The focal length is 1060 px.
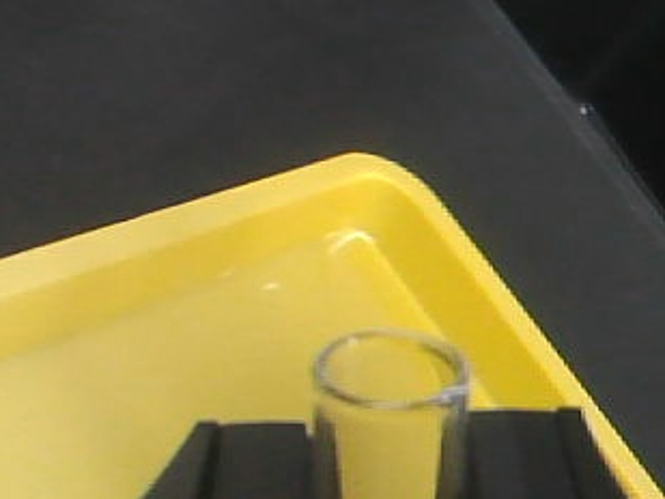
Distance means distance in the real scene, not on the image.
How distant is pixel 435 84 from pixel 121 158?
9.02 inches

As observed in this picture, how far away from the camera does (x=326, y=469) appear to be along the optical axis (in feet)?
0.365

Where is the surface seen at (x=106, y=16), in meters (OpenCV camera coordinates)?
(-0.109, -0.114, 0.520)

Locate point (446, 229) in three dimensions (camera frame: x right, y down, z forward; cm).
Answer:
(5.4, -1.0, 50.1)

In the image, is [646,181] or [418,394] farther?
[646,181]

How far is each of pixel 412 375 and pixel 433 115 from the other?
1.624ft

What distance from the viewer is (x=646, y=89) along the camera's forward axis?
1168 millimetres

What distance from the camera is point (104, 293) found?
0.397 m

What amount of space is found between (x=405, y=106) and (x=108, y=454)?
0.292m

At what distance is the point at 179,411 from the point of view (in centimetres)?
40.7

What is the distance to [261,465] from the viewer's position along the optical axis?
116 mm

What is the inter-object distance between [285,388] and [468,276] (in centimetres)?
10.9

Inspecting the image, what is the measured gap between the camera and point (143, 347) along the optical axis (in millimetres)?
414

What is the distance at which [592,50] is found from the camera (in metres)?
1.105

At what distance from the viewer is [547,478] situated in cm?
10.8

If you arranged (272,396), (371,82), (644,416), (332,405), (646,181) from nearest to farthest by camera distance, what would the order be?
(332,405)
(272,396)
(644,416)
(371,82)
(646,181)

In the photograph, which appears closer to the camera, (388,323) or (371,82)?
(388,323)

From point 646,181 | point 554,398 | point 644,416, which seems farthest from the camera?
point 646,181

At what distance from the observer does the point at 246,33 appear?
0.566m

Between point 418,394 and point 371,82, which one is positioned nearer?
point 418,394

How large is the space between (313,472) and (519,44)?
628 mm

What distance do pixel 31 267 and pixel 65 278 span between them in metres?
0.012

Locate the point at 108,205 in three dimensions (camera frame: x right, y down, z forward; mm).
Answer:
(-93, -19, 450)
